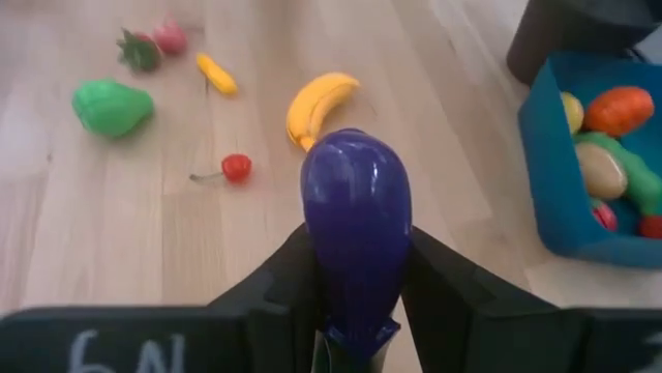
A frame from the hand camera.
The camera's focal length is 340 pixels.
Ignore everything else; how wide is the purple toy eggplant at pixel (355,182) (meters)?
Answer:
0.023
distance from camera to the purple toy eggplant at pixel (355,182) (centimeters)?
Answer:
7.8
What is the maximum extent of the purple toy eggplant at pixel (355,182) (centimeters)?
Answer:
5.7
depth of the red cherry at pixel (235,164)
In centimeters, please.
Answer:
28.2
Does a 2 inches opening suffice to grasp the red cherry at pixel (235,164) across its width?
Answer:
Yes
